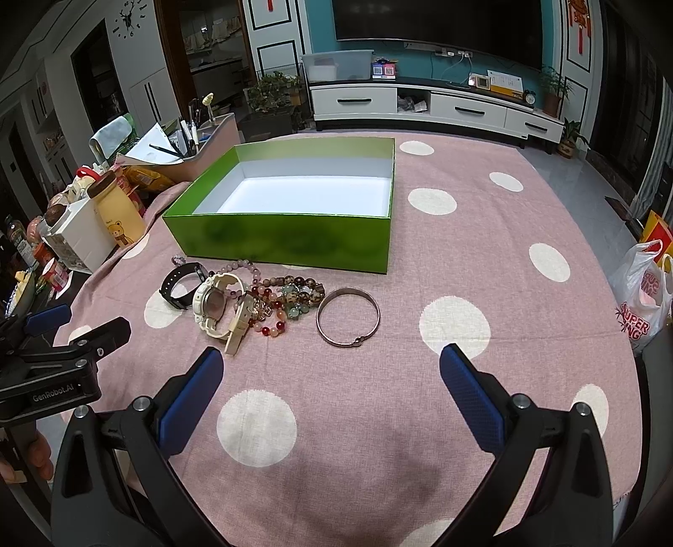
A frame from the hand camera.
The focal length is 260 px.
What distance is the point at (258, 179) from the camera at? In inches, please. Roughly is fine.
It's 17 inches away.

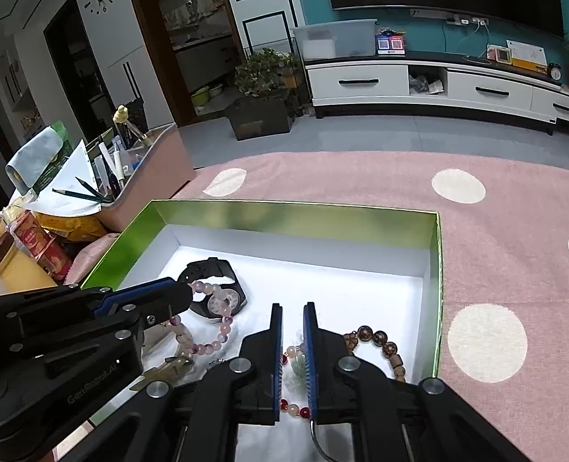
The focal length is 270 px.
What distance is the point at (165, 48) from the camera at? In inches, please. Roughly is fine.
It's 78 inches away.

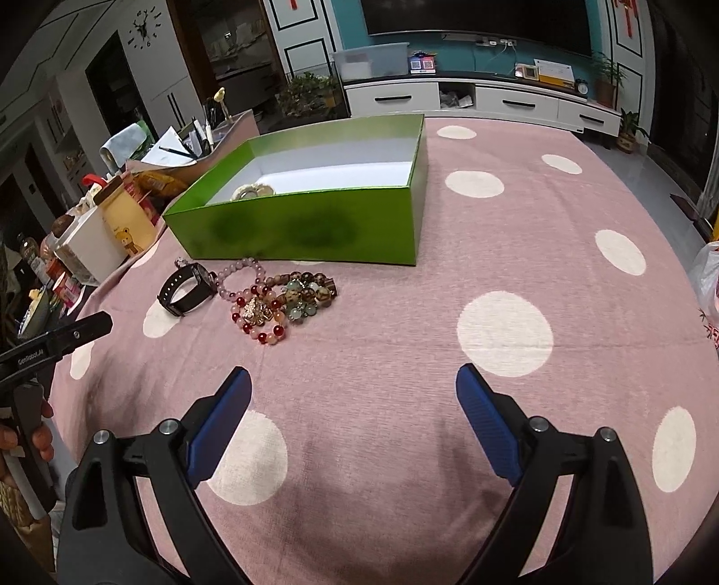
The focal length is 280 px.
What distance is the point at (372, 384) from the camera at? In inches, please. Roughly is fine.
It's 7 inches away.

